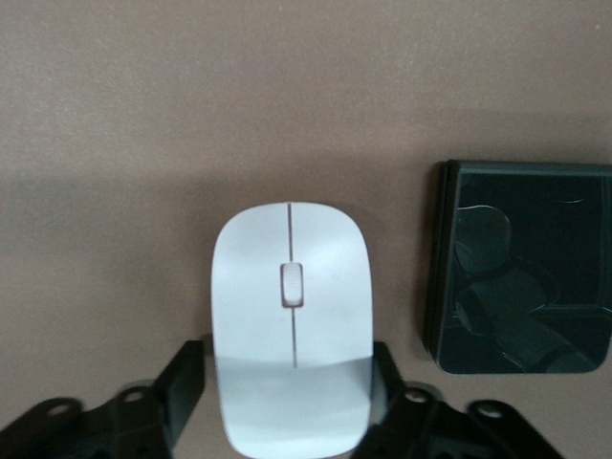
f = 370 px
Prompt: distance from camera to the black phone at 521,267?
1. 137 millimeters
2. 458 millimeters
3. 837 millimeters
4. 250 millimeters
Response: 1. 137 millimeters

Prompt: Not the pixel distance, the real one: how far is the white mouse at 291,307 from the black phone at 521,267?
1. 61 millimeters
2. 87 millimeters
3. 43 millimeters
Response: 2. 87 millimeters

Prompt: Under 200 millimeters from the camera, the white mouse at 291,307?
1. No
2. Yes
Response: 2. Yes

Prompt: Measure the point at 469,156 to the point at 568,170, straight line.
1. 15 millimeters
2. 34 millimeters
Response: 2. 34 millimeters

